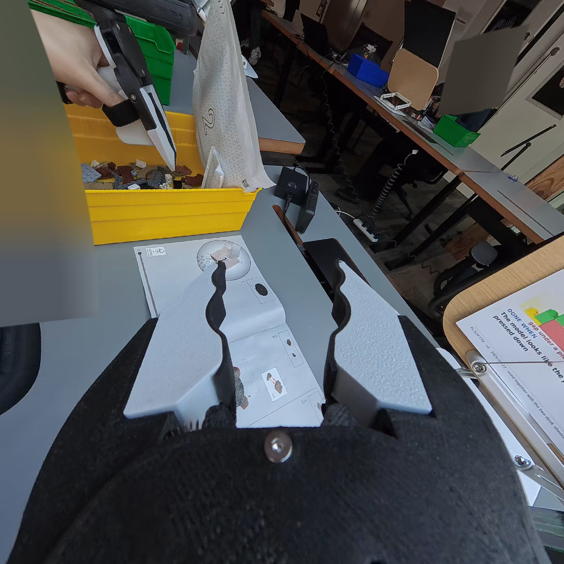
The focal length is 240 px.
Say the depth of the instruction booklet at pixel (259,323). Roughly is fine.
1 foot
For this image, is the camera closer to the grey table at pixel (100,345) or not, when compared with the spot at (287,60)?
yes
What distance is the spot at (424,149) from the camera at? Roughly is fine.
4 feet
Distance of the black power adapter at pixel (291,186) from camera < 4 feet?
yes
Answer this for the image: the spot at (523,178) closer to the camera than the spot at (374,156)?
no
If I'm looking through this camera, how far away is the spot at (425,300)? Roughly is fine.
6 feet
